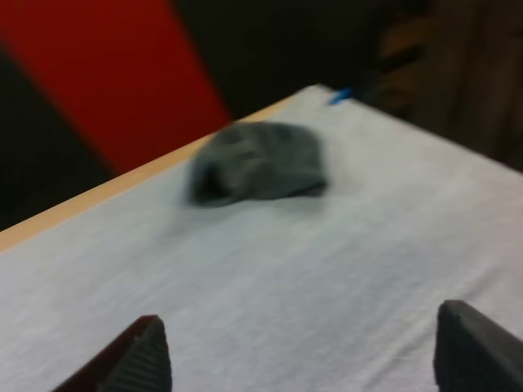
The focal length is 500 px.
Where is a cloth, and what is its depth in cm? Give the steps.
Location: (264, 161)
Endpoints: (192, 168), (320, 154)
Size in pixels = sqrt((320 - 192)^2 + (168 - 154)^2) = 129 px
Physical size ≈ 17.5 cm
Depth = focal length * physical size / size in pixels = 500 * 17.5 / 129 = 67.8 cm
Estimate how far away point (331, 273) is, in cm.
53.5
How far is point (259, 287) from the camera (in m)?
0.532
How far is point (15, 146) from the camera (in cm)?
82.7
